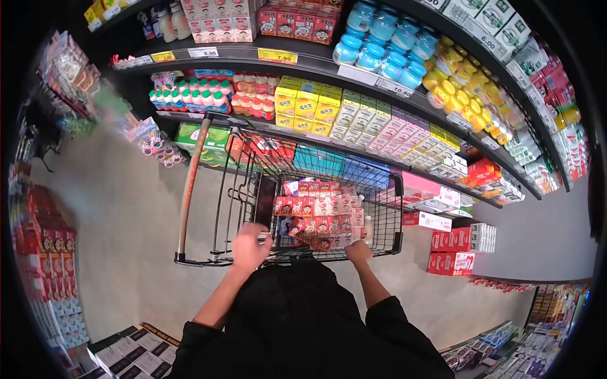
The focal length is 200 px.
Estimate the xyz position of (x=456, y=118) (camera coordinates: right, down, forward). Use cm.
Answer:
(40.0, -19.8, 37.2)

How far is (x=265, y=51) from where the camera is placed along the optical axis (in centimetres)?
34.4

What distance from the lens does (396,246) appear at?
25.66 inches

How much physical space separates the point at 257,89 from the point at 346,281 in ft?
4.075

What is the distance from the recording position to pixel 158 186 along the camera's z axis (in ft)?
3.876

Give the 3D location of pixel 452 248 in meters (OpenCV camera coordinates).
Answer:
(1.054, 0.400, 1.062)

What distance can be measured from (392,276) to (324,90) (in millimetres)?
1334

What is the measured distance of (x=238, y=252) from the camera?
0.412 meters

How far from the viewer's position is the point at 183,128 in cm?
86.3

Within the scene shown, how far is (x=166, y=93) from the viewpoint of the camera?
56.5cm

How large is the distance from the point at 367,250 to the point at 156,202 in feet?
4.752

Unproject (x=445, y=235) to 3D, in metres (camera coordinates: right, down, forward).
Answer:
(1.077, 0.331, 1.187)

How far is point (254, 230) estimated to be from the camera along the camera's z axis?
44.2 cm

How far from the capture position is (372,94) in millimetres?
414

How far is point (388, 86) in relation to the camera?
14.64 inches

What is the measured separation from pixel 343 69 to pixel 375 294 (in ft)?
1.778
